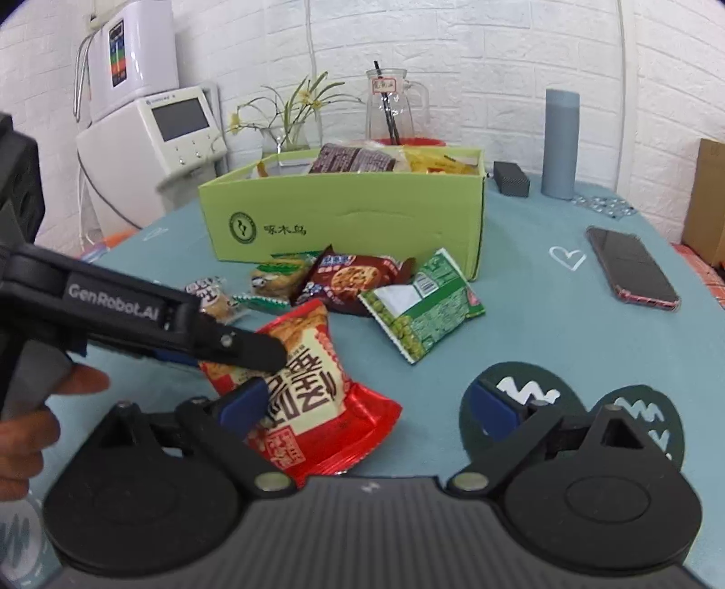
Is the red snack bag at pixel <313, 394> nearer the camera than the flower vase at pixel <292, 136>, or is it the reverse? the red snack bag
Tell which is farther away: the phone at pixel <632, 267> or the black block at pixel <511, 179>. the black block
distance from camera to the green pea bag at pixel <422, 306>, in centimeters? roughly 22.0 cm
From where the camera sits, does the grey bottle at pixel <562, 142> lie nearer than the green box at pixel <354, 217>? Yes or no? no
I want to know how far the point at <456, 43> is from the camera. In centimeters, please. roughly 51.7 cm
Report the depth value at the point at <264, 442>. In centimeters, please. roughly 13.4 cm
